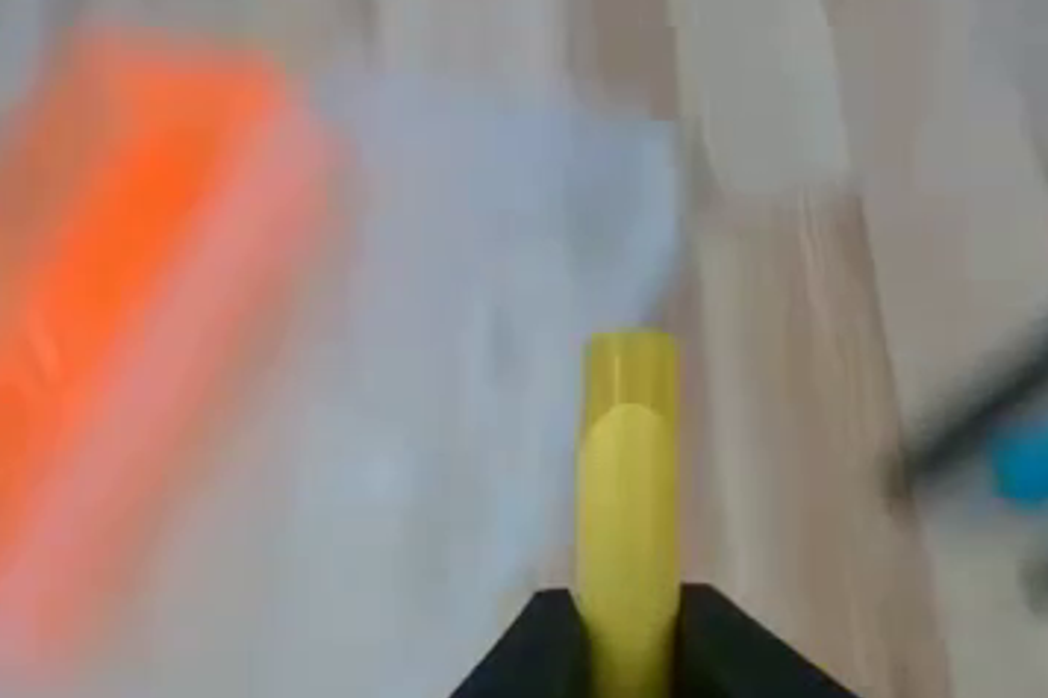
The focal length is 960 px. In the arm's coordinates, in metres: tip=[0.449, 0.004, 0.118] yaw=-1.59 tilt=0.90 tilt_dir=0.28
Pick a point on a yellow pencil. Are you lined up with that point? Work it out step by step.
Yellow pencil: at (628, 596)
Spot straight below the gripper: (639, 639)
Error right in the image ≈ 0.003 m
Error up in the image ≈ -0.001 m
Image right, in the arm's axes = (cos(yaw), sin(yaw)) = (cos(-1.59), sin(-1.59)) = (-0.019, -1.000)
Image up, in the arm's axes = (-sin(yaw), cos(yaw)) = (1.000, -0.019)
Move = error right × image right + error up × image up = 0.003 × (-0.019, -1.000) + (-0.001) × (1.000, -0.019) = (-0.001, -0.003) m
New position = tip + move = (0.449, 0.004) + (-0.001, -0.003) = (0.448, 0.001) m
Length of the move = √((-0.001)² + (-0.003)²) = 0.003 m
Lined up (within 0.02 m)? 0.003 < 0.02, so yes
